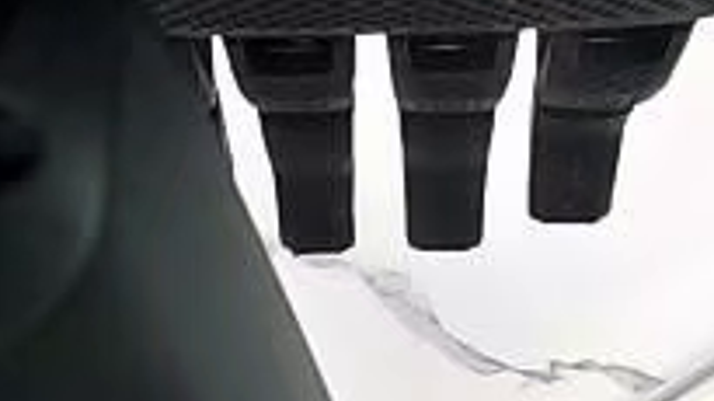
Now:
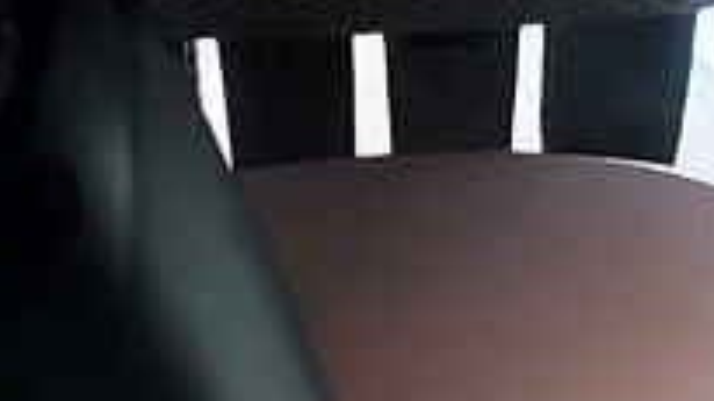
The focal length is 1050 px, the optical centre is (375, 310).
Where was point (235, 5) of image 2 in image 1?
on the gripper
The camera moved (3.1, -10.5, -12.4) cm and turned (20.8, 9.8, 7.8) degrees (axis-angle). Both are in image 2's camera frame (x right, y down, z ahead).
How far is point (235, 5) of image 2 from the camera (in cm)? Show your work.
Same point in image 1: it moves with the camera, so can't triangulate
Depth ≈ 8.1 cm
